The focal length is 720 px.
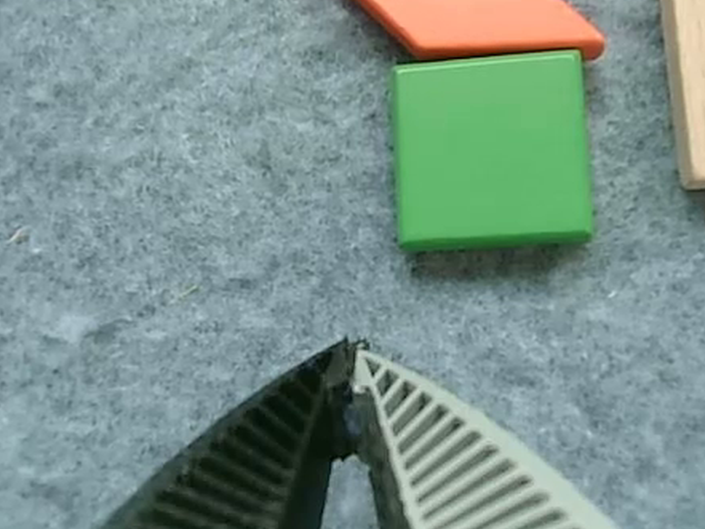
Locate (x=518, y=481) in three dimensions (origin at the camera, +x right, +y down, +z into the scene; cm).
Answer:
(2.1, 2.7, 9.0)

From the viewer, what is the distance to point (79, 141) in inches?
6.20

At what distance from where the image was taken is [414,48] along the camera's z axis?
0.445 feet

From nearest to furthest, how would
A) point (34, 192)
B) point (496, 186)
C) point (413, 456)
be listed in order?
point (413, 456), point (496, 186), point (34, 192)

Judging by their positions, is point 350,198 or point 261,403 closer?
point 261,403

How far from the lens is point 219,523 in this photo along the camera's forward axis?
3.50 inches

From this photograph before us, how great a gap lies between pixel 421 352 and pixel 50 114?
95 millimetres

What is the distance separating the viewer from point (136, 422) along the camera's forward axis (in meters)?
0.15

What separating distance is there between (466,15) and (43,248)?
99mm

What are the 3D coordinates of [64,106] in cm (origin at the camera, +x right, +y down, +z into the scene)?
(-6.2, -3.4, 15.9)

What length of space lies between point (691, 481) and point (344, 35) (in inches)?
4.21

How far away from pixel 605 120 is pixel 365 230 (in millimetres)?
50

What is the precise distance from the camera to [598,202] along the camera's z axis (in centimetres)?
13.3

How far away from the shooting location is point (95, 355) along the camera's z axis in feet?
0.49

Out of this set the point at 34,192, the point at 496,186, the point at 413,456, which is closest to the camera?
the point at 413,456

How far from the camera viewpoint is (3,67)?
0.16m

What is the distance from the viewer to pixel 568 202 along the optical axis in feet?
0.41

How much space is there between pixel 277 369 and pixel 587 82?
0.269 feet

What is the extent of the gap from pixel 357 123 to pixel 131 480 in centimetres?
8.4

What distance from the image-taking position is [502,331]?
0.13m

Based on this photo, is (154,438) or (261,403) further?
(154,438)

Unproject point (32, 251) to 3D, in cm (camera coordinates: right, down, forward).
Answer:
(-6.7, -0.3, 15.7)
